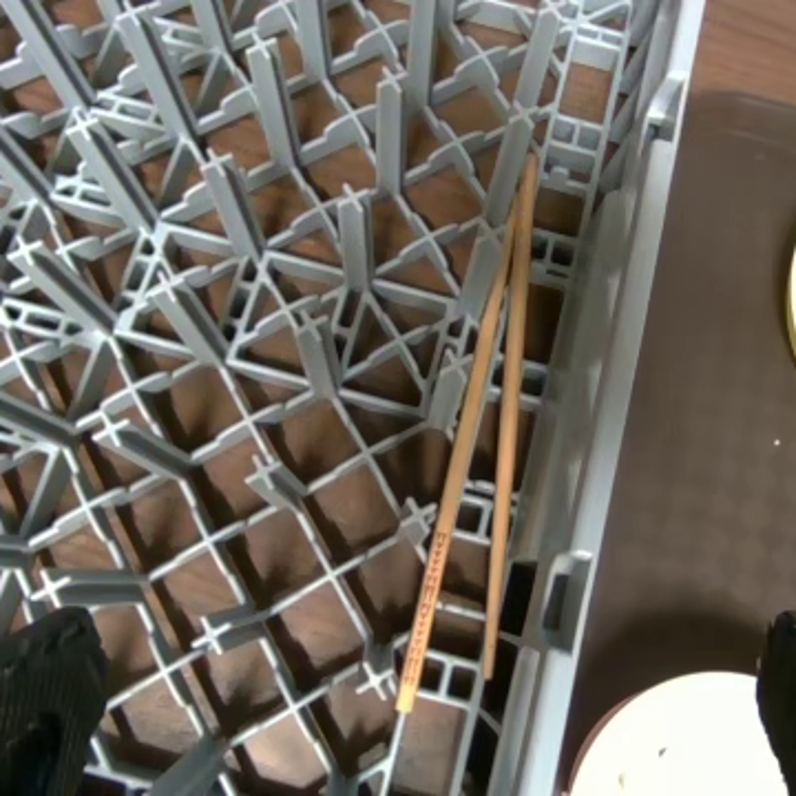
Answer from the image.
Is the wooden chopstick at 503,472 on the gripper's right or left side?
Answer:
Right.
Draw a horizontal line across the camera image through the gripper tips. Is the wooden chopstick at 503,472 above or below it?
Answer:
Above.
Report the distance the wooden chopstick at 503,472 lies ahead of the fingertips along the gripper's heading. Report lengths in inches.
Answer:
7.7 inches.
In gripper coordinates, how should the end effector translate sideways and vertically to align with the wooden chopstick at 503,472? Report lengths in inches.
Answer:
1.4 inches right, then 3.7 inches down.
